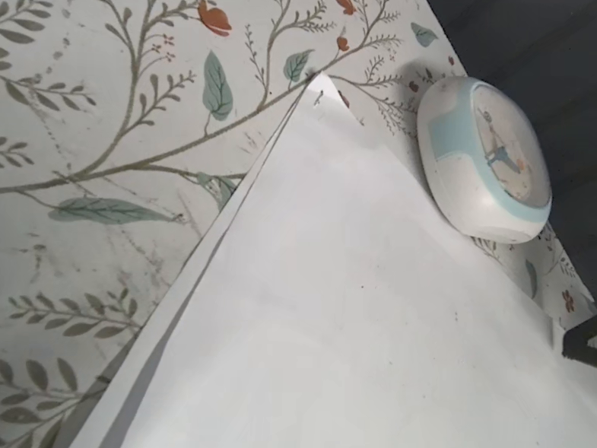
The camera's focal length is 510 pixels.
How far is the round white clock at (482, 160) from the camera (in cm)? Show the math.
Physical span ≈ 9.7 cm
Opposite edges: (458, 76), (506, 243)
Span in the image = sqrt((506 - 458)^2 + (243 - 76)^2) = 174 px
Depth = focal length * physical span / span in the image = 510 * 9.7 / 174 = 28.4 cm
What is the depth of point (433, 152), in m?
0.291
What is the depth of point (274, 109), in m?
0.239
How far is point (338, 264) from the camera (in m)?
0.234
